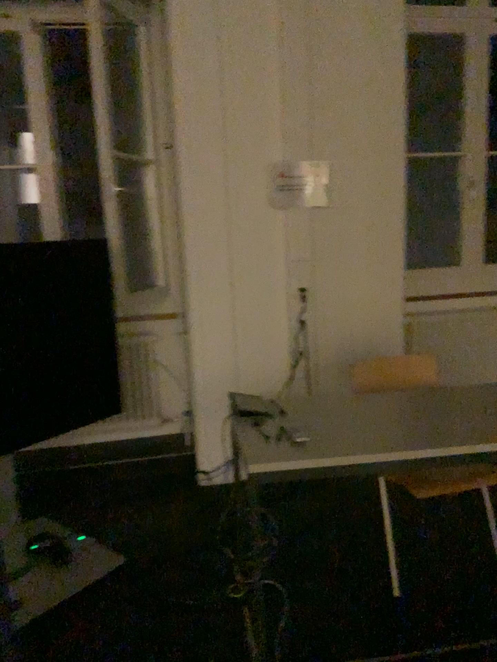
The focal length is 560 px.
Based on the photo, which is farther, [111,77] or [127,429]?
[127,429]

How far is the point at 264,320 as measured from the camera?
9.98 ft

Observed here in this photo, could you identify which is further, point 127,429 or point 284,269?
point 127,429

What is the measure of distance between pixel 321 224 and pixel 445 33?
155 cm

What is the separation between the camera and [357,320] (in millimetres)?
3111

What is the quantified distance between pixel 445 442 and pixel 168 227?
2.16m

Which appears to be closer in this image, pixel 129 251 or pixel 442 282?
pixel 129 251

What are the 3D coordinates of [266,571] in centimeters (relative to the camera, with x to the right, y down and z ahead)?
(8, 103, 231)

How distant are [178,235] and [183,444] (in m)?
1.31

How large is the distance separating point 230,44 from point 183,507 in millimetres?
2356

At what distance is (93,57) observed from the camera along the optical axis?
268cm

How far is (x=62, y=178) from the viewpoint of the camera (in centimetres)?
319

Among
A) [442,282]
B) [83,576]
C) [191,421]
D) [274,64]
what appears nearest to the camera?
[83,576]

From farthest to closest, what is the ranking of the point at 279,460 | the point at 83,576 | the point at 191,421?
1. the point at 191,421
2. the point at 83,576
3. the point at 279,460

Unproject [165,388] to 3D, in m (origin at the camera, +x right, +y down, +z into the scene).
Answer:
(-0.52, 0.41, 3.55)

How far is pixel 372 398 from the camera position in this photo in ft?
7.30

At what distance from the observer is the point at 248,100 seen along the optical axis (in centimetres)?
283

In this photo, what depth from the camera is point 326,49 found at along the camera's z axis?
2828 mm

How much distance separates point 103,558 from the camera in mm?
2373

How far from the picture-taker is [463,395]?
214 centimetres

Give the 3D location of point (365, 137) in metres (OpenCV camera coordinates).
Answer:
(0.62, -0.99, 2.94)

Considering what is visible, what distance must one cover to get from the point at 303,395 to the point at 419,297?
5.19 feet

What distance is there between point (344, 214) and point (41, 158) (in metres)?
1.74
